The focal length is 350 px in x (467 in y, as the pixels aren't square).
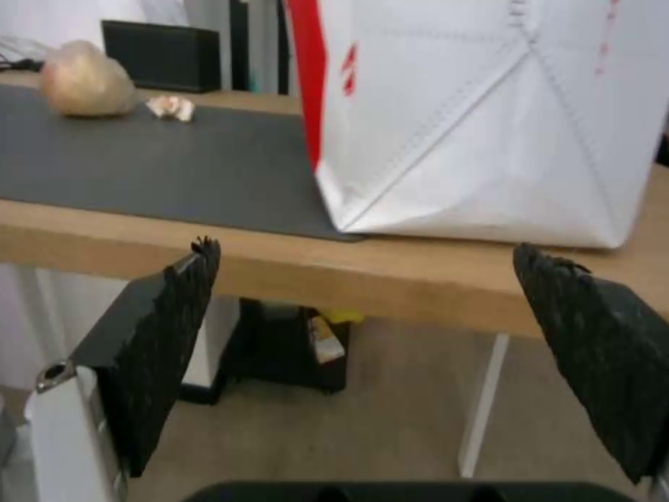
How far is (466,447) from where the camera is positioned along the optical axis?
1.086 meters

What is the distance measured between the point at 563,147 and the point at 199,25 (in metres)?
0.828

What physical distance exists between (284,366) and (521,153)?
1124 mm

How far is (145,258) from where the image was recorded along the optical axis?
21.8 cm

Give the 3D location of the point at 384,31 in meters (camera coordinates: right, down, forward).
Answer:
(0.029, -0.094, 0.201)

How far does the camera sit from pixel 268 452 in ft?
3.549

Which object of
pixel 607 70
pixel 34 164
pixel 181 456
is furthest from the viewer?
pixel 181 456

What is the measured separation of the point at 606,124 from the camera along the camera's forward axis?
8.41 inches

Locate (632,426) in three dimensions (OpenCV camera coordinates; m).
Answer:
(0.067, 0.030, 0.078)

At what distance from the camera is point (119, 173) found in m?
0.302

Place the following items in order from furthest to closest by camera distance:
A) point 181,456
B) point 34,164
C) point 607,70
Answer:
point 181,456
point 34,164
point 607,70

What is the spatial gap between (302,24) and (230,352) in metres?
1.151

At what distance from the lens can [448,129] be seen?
0.691 feet

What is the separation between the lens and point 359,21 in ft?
0.662

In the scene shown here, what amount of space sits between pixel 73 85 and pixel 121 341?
470 millimetres

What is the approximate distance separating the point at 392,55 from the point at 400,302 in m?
0.107

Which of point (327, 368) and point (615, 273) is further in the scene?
point (327, 368)

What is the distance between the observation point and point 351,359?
55.14 inches

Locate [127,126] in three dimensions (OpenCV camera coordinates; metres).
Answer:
(-0.252, -0.113, 0.427)

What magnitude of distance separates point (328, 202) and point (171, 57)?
652 mm

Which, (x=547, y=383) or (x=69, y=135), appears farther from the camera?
(x=547, y=383)

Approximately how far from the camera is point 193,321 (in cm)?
10.3

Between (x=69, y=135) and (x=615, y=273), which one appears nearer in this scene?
(x=615, y=273)
